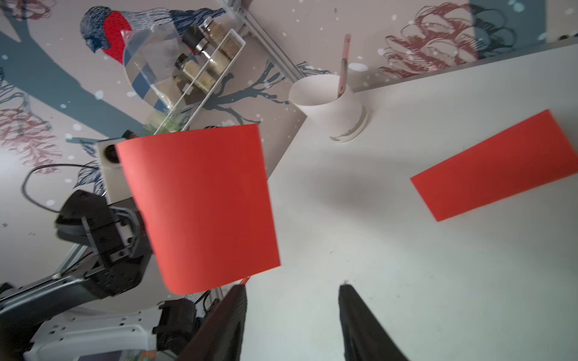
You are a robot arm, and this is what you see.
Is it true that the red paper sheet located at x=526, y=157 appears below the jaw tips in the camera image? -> No.
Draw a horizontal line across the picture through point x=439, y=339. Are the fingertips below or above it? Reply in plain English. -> The fingertips appear above point x=439, y=339 in the picture.
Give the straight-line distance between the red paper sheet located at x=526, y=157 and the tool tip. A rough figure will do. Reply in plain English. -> The red paper sheet located at x=526, y=157 is located 309 mm from the end effector's fingertips.
